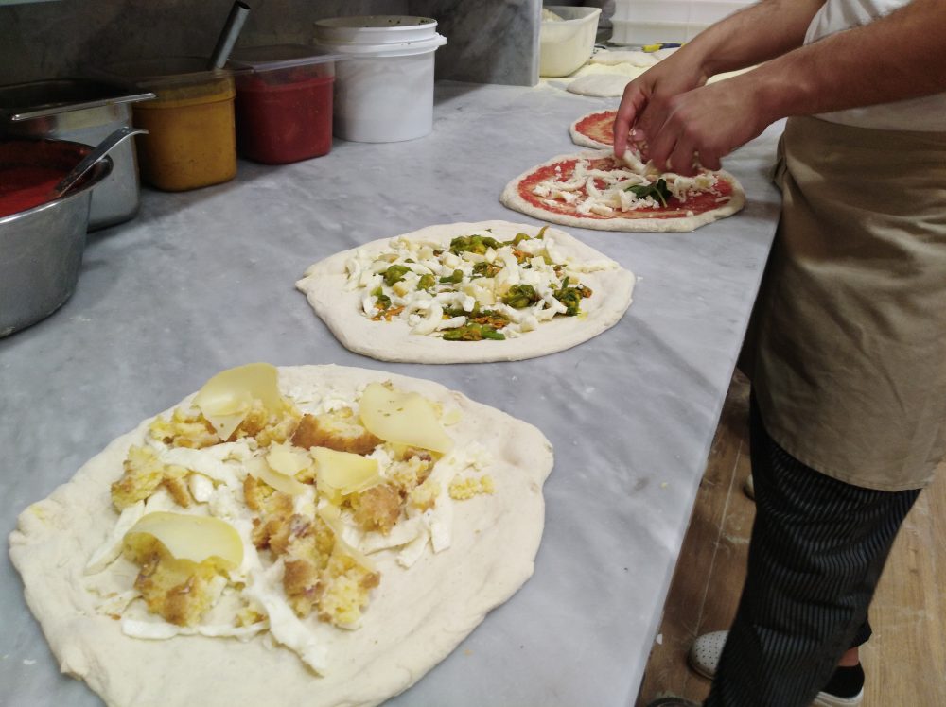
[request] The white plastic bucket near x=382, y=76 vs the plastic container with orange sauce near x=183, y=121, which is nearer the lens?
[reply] plastic container with orange sauce
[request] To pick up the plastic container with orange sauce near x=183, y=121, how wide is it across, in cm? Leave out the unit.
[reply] 16.7
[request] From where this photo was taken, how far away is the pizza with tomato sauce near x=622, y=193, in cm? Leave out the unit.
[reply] 134.5
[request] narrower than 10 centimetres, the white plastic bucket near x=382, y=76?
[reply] No.
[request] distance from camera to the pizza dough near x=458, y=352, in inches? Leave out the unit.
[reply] 40.5
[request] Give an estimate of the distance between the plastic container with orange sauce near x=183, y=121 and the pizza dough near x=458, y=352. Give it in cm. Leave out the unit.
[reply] 52.4
